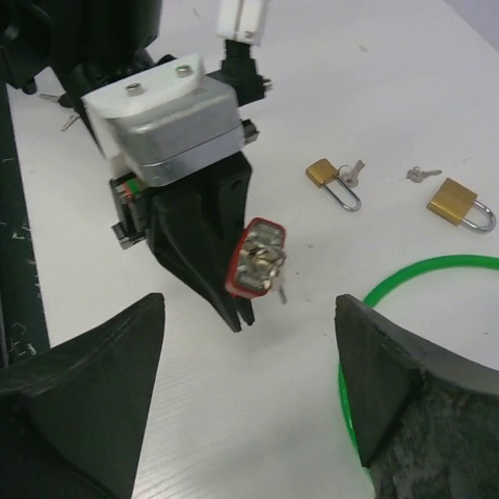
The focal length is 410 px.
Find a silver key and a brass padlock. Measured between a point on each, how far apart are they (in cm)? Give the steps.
Silver key: pixel (417, 176), depth ≈ 48.1 cm
Brass padlock: pixel (453, 200), depth ≈ 45.0 cm
Difference across the image ≈ 4.3 cm
Depth difference = 48.1 - 45.0 = 3.1 cm
Straight-line distance = sqrt(difference across the image^2 + depth difference^2) = sqrt(4.3^2 + 3.1^2) = 5.3 cm
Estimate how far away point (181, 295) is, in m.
0.391
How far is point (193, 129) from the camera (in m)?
0.145
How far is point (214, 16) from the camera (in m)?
0.621
